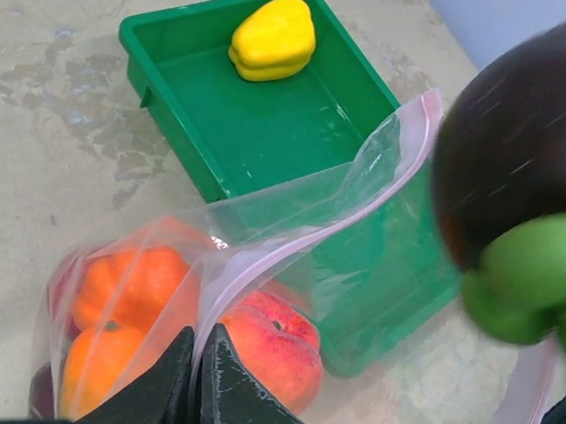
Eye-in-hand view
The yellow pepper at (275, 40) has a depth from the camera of 50 cm.
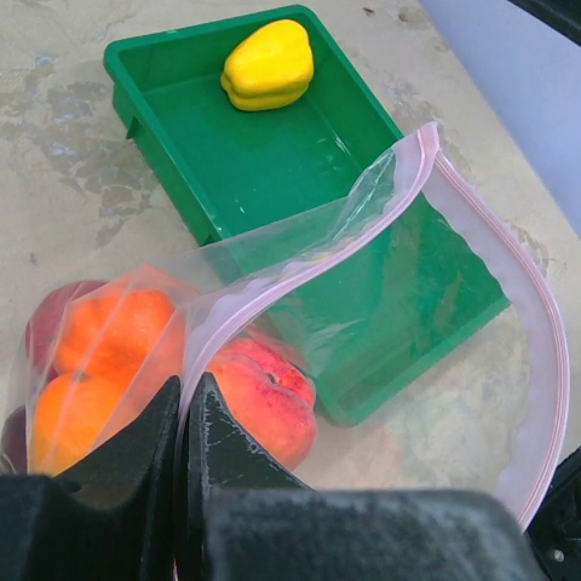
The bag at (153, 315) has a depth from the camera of 28 cm.
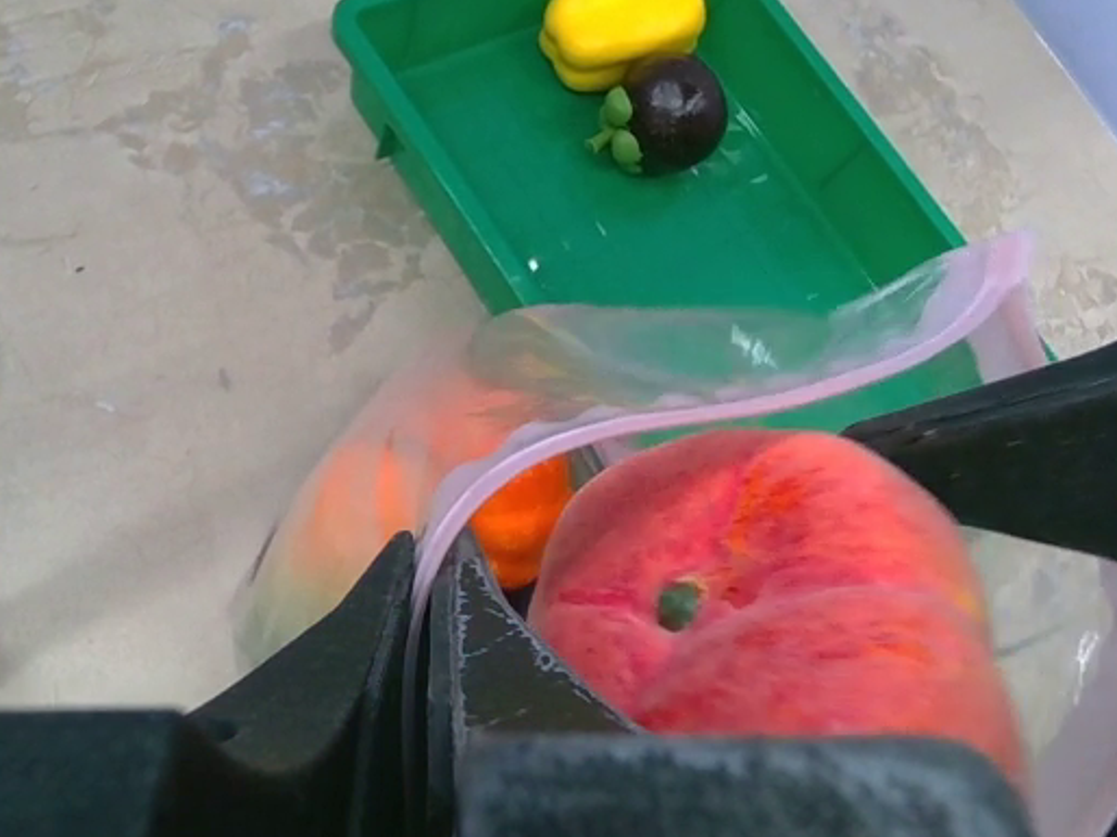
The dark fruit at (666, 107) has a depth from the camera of 49 cm.
